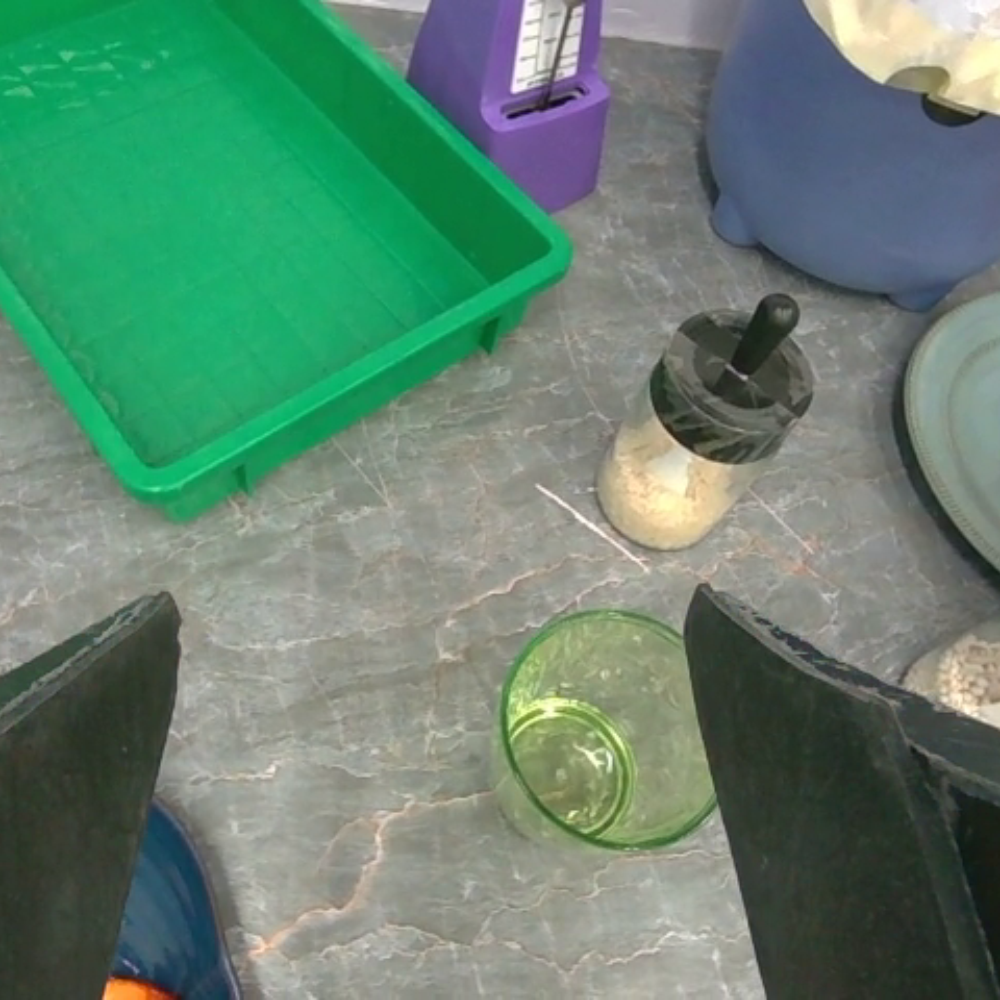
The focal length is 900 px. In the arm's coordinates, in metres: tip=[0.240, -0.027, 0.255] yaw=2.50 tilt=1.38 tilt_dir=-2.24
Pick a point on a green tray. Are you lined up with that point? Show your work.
Green tray: pixel (251, 244)
Spot straight below the gripper: (370, 844)
Gap right in the picture ≈ -0.078 m
Gap up in the picture ≈ 0.311 m
Picture right, in the arm's axes = (cos(yaw), sin(yaw)) = (cos(2.50), sin(2.50)) = (-0.801, 0.598)
Picture up, in the arm's axes = (-sin(yaw), cos(yaw)) = (-0.598, -0.801)
Move = gap right · picture right + gap up · picture up = -0.078 · (-0.801, 0.598) + 0.311 · (-0.598, -0.801) = (-0.123, -0.296) m
New position = tip + move = (0.240, -0.027) + (-0.123, -0.296) = (0.117, -0.323) m
Length of the move = √((-0.123)² + (-0.296)²) = 0.321 m
Lined up (within 0.02 m)? 0.321 ≥ 0.02, so no
